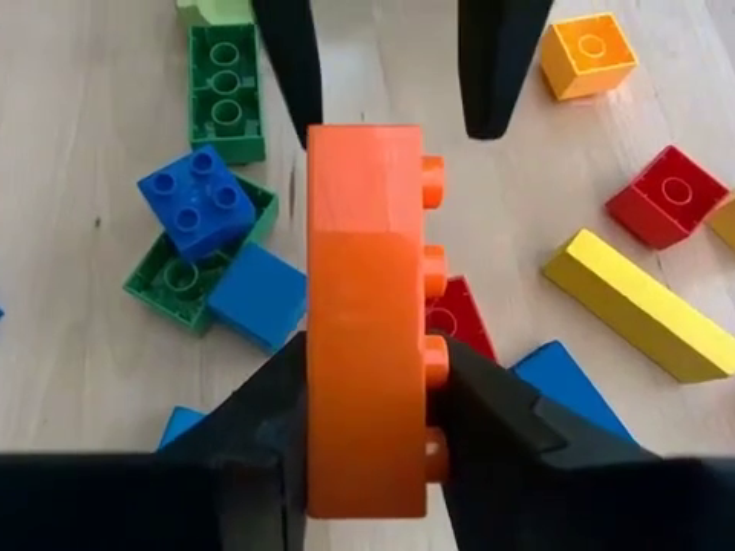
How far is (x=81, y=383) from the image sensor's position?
18.8 cm

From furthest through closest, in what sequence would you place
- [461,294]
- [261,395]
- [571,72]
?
[571,72] > [461,294] > [261,395]

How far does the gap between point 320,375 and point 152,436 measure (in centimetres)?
14.1

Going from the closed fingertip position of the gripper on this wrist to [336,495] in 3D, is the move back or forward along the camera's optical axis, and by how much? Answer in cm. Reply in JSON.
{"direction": "back", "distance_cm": 3.3}

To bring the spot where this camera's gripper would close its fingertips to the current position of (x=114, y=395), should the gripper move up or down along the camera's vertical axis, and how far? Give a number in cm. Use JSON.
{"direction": "down", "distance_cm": 3.0}

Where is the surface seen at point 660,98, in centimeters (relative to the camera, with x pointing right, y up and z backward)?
(15.1, 9.1, -27.1)

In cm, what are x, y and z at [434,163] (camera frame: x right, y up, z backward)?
(1.1, 1.9, -8.3)

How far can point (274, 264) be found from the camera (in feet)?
0.606

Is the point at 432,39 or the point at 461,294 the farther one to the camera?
the point at 432,39

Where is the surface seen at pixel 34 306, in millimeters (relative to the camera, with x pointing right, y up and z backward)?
(-140, -13, -195)

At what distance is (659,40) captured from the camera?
28.4 centimetres

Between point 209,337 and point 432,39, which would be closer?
point 209,337

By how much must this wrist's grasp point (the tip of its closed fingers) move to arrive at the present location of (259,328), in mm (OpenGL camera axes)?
(-39, -1, -67)

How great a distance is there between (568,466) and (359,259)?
1.58 inches

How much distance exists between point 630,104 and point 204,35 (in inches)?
8.49

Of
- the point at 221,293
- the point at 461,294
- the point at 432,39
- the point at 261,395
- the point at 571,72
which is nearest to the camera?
the point at 261,395

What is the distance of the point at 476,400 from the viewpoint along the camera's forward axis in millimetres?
76

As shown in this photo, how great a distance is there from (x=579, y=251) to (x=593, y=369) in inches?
2.02

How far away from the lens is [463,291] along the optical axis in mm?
198

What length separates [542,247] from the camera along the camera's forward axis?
234 millimetres

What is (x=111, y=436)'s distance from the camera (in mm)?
184

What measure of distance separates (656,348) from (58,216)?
26.2 centimetres

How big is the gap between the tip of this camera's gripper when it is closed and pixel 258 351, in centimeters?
10.3

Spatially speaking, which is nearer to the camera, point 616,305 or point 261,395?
point 261,395

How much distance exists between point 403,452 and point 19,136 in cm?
24.0

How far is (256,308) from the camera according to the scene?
17.8 centimetres

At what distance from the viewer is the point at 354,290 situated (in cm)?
7.9
